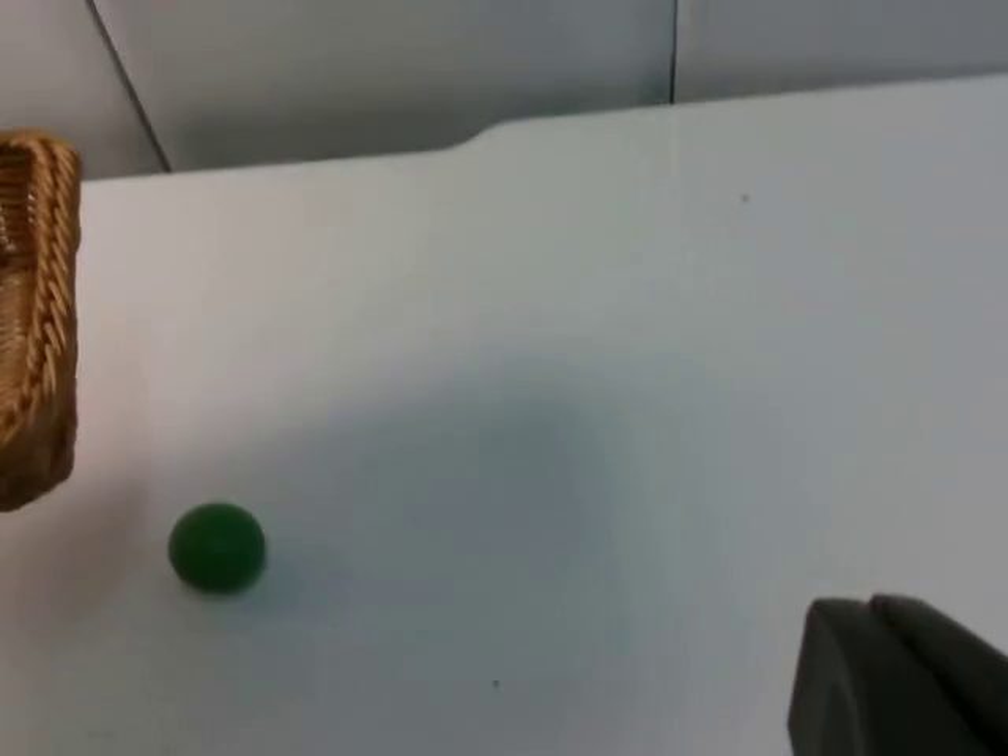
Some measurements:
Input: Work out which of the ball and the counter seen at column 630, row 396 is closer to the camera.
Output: the ball
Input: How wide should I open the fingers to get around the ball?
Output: 4.4 cm
